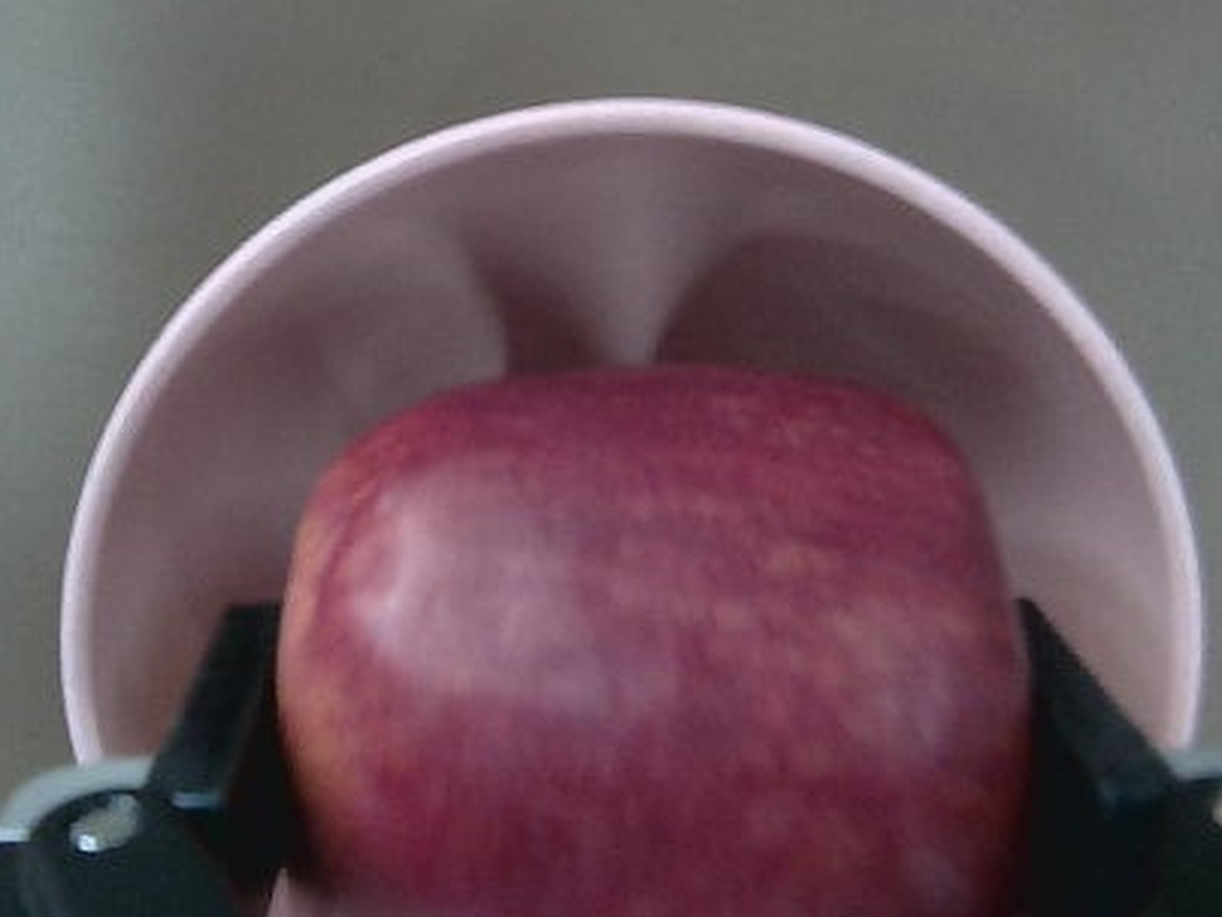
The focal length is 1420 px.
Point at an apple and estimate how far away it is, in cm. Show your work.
Pixel: (657, 676)
Opposite edges: (282, 714), (1026, 714)
Size in the image = 1026 - 282 = 744 px
Physical size ~ 6.5 cm
Depth = focal length * physical size / size in the image = 1420 * 6.5 / 744 = 12.4 cm
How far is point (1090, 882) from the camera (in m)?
0.098
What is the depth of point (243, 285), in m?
0.146
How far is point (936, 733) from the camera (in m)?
0.119
